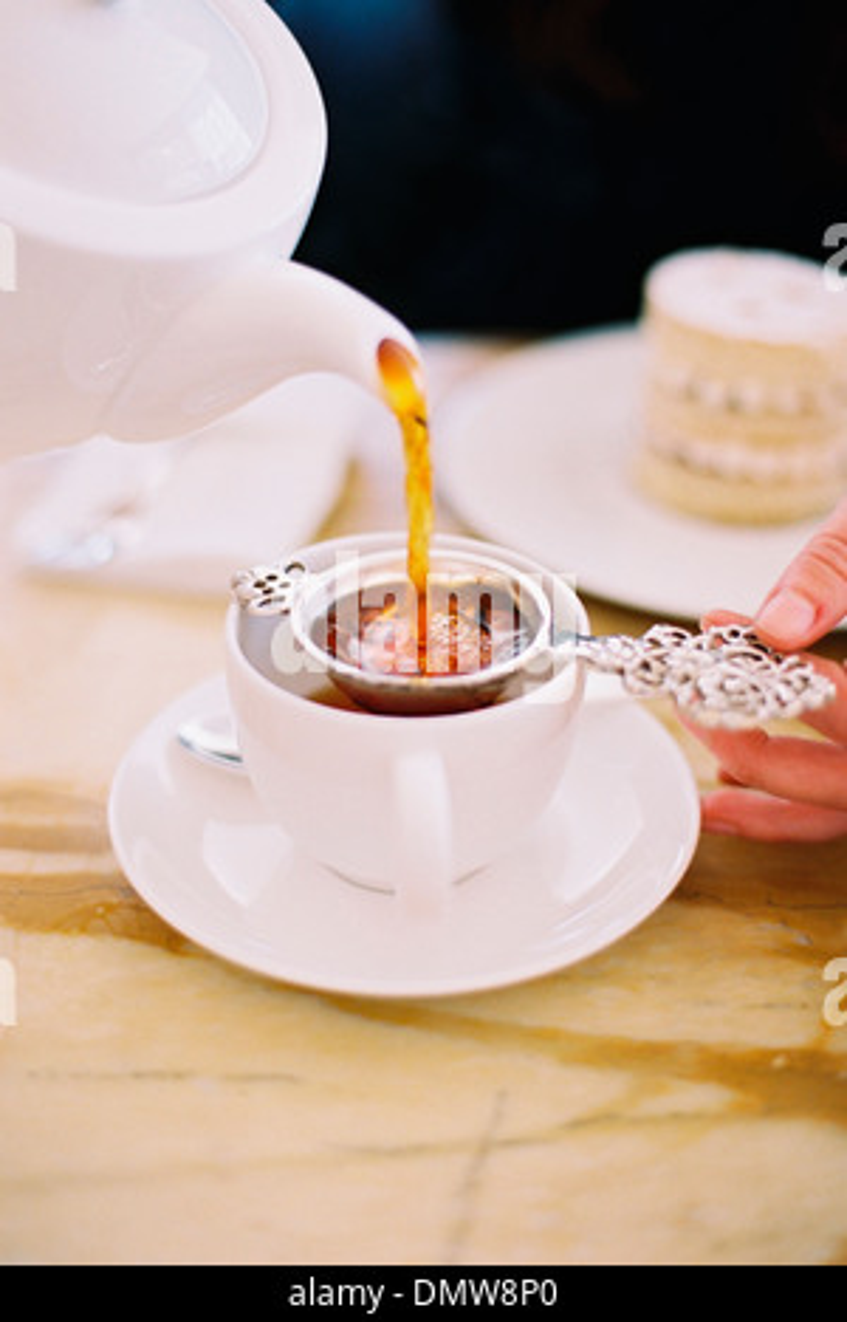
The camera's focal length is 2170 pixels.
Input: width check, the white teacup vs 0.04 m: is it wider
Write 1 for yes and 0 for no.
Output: 1
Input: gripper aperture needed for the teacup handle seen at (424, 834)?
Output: about 0.012 m
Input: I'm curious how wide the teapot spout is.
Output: about 0.030 m
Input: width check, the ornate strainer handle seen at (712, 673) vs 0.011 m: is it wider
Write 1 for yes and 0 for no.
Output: 1
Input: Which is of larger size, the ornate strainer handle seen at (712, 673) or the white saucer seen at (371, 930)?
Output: the white saucer
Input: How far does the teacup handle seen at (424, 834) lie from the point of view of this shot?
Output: about 0.545 m
